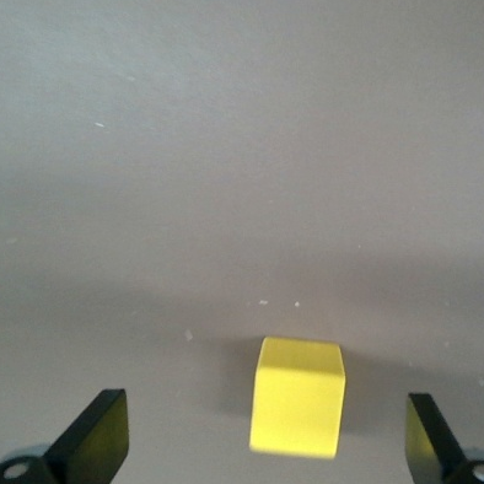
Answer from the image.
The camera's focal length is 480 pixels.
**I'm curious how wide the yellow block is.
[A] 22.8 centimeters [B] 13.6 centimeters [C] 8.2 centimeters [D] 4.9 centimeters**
[D]

